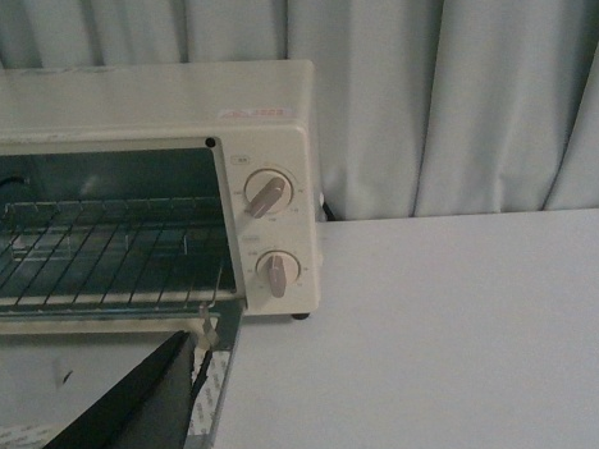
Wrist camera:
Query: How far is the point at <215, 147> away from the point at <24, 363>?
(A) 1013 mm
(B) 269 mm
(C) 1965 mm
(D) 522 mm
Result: B
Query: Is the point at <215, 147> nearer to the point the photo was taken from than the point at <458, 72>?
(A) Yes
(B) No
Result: A
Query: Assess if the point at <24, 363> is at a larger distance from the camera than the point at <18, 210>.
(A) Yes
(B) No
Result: B
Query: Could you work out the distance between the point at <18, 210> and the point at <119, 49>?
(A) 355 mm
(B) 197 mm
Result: B
